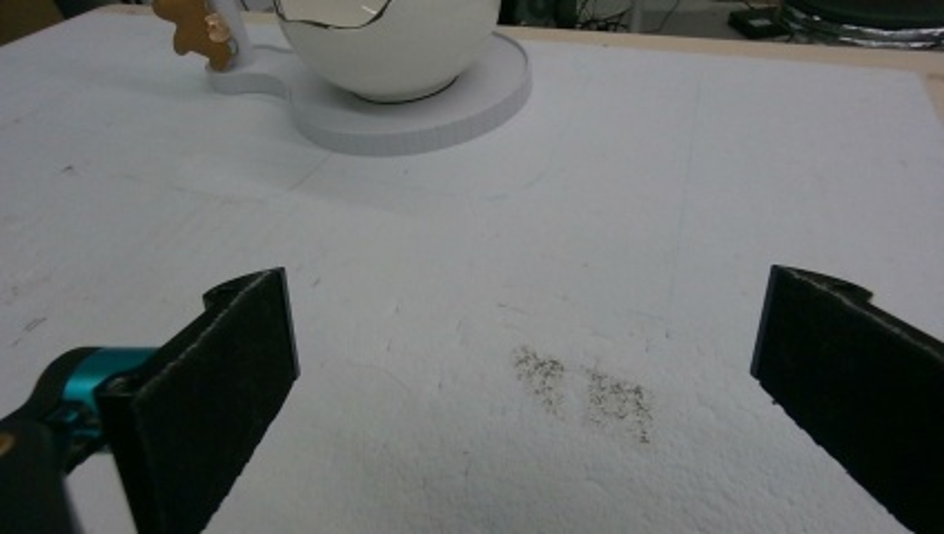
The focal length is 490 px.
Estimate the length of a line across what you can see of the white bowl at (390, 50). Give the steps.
Physical span ≈ 10.8 cm
Edges: (295, 51), (482, 51)
Span in the image = 482 - 295 = 187 px
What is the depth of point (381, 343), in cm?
19.3
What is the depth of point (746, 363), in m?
0.172
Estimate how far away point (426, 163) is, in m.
0.278
